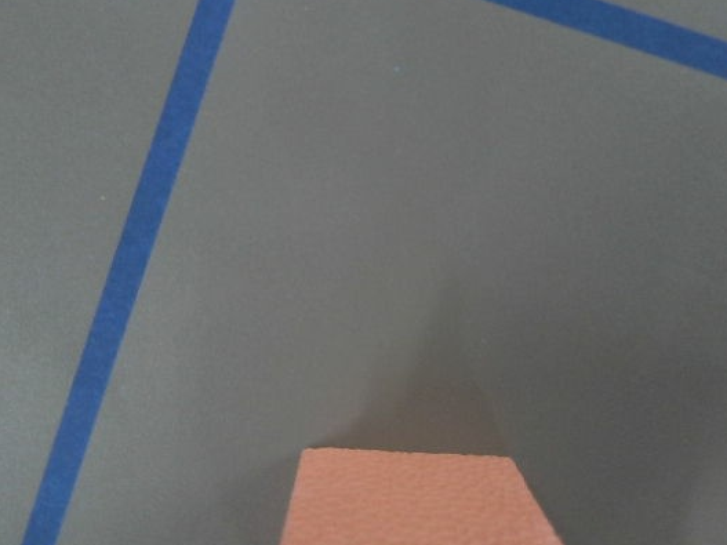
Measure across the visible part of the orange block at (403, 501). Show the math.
Actual size ≈ 5.9 cm
Endpoints: (291, 501), (534, 501)
Apparent size = 534 - 291 = 243 px
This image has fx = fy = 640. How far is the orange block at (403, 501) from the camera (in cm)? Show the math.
Distance from the camera = focal length × actual size / apparent size = 640 × 5.9 / 243 = 15.5 cm
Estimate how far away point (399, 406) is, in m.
0.188
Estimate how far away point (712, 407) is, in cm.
18.3
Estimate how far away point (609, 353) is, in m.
0.184
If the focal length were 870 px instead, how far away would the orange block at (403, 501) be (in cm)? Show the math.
Distance from the camera = focal length × actual size / apparent size = 870 × 5.9 / 243 = 21.1 cm
